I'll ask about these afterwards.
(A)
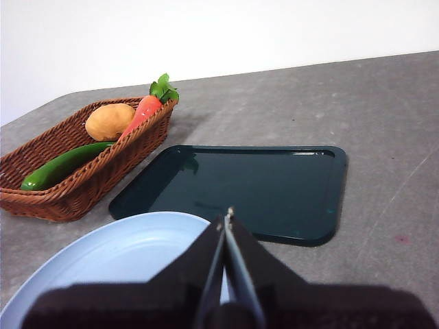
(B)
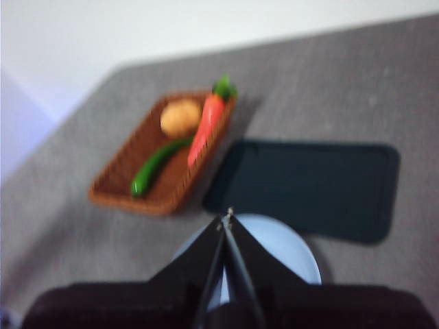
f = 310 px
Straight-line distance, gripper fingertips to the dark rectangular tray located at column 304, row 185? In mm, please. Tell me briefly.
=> roughly 346 millimeters
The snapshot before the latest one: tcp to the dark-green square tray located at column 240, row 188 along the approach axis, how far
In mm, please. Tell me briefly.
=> 224 millimeters or so.
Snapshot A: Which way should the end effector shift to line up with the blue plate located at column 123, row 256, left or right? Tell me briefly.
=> Left!
